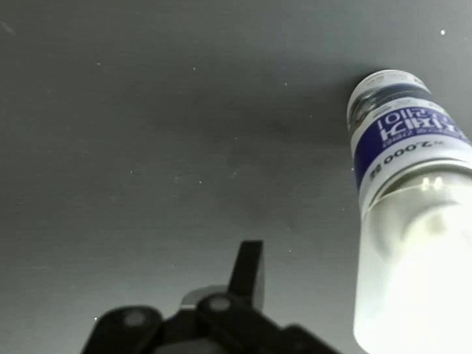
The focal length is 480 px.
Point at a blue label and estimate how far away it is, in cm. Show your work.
Position in the image: (411, 121)
Endpoints: (354, 156), (451, 118)
Size in pixels = √((451 - 354)² + (156 - 118)²) = 104 px
True size ≈ 5.1 cm
Depth = focal length × true size / size in pixels = 480 × 5.1 / 104 = 23.5 cm
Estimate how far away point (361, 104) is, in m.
0.298
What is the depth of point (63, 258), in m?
0.424
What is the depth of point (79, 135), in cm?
36.8
